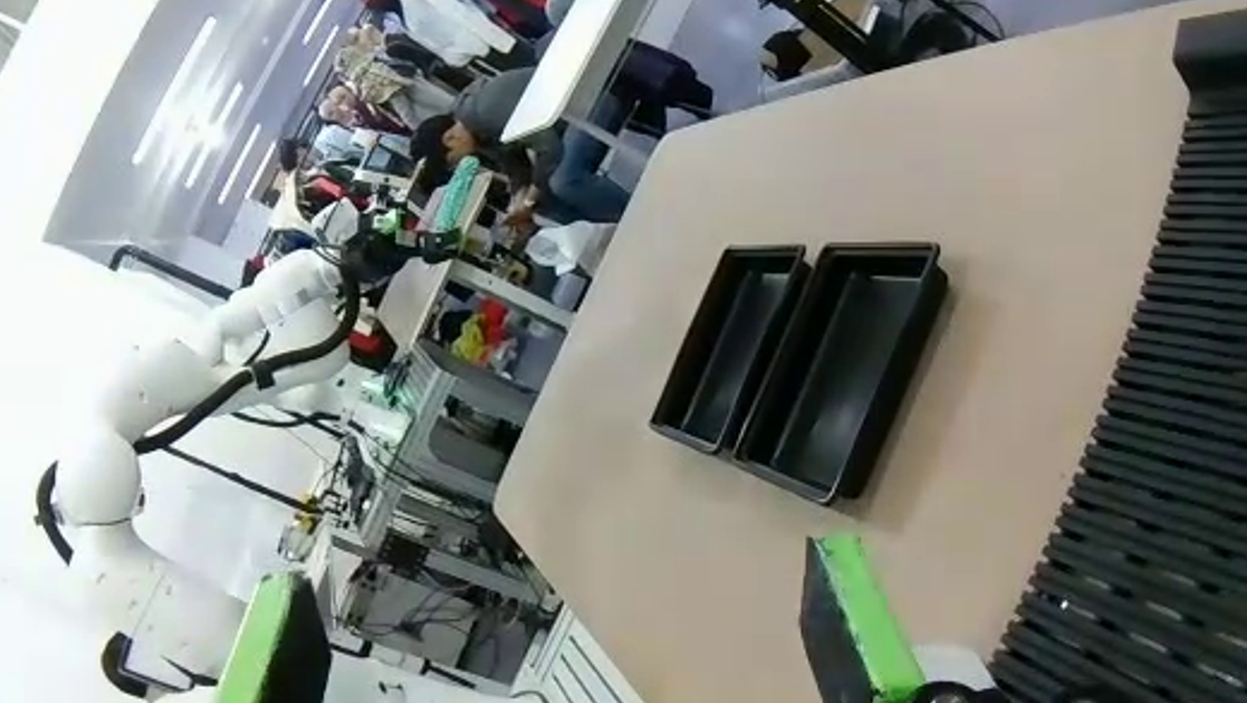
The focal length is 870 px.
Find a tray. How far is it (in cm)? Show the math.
Location: (725, 327)
Endpoints: (686, 442), (773, 247)
Size in the image = √((773 - 686)² + (442 - 247)²) = 214 px
True size ≈ 19.0 cm
Distance from the camera = focal length × true size / size in the image = 870 × 19.0 / 214 = 77.2 cm
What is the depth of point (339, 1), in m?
6.725
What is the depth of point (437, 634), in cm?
338.6
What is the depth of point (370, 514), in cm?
268.9
